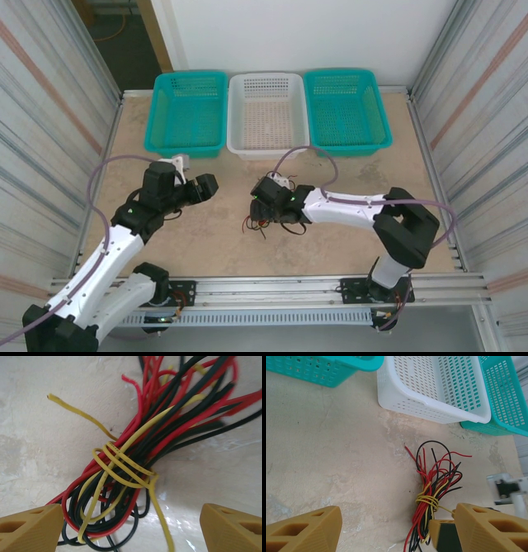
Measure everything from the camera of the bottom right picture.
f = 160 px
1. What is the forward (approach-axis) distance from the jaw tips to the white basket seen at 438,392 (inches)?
15.4 in.
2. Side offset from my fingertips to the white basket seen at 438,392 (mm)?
Right 113 mm.
